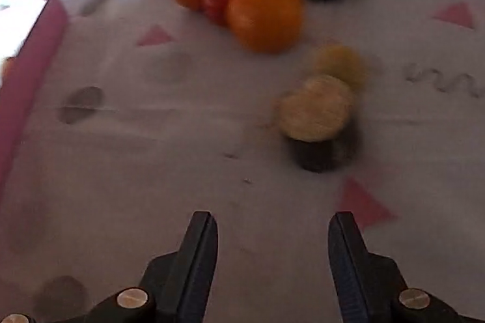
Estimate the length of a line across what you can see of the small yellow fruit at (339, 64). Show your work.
Physical size ≈ 2.6 cm
Opposite edges: (314, 53), (366, 77)
Size in pixels = √((366 - 314)² + (77 - 53)²) = 57 px
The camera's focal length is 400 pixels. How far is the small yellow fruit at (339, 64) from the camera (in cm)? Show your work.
Depth = focal length × physical size / size in pixels = 400 × 2.6 / 57 = 18.2 cm
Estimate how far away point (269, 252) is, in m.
0.143
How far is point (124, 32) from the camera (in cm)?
25.5
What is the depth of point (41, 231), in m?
0.165
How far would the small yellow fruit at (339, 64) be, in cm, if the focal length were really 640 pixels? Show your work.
Depth = focal length × physical size / size in pixels = 640 × 2.6 / 57 = 29.2 cm
